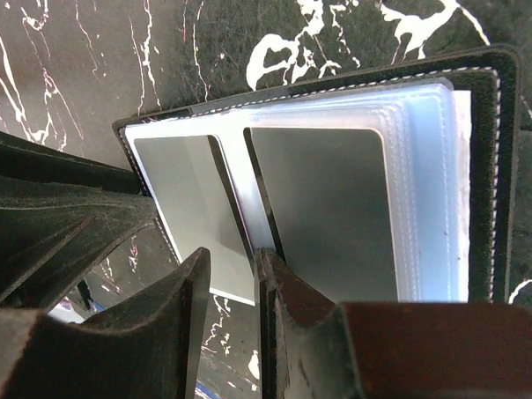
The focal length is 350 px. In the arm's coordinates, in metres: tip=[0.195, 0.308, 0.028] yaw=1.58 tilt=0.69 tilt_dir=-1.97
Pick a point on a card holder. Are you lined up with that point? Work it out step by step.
Card holder: pixel (475, 176)
Going straight down, the gripper lands at: (241, 245)
Error right in the image ≈ 0.073 m
Error up in the image ≈ 0.058 m
Image right, in the arm's axes = (cos(yaw), sin(yaw)) = (cos(1.58), sin(1.58)) = (-0.009, 1.000)
Image up, in the arm's axes = (-sin(yaw), cos(yaw)) = (-1.000, -0.009)
Move = error right × image right + error up × image up = 0.073 × (-0.009, 1.000) + 0.058 × (-1.000, -0.009) = (-0.059, 0.072) m
New position = tip + move = (0.195, 0.308) + (-0.059, 0.072) = (0.136, 0.380) m
Length of the move = √((-0.059)² + 0.072²) = 0.093 m
Lined up (within 0.02 m)? 0.093 ≥ 0.02, so no
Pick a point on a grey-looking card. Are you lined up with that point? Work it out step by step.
Grey-looking card: pixel (329, 211)
Going straight down, the gripper lands at: (241, 245)
Error right in the image ≈ 0.038 m
Error up in the image ≈ 0.037 m
Image right, in the arm's axes = (cos(yaw), sin(yaw)) = (cos(1.58), sin(1.58)) = (-0.009, 1.000)
Image up, in the arm's axes = (-sin(yaw), cos(yaw)) = (-1.000, -0.009)
Move = error right × image right + error up × image up = 0.038 × (-0.009, 1.000) + 0.037 × (-1.000, -0.009) = (-0.037, 0.038) m
New position = tip + move = (0.195, 0.308) + (-0.037, 0.038) = (0.158, 0.346) m
Length of the move = √((-0.037)² + 0.038²) = 0.053 m
Lined up (within 0.02 m)? 0.053 ≥ 0.02, so no
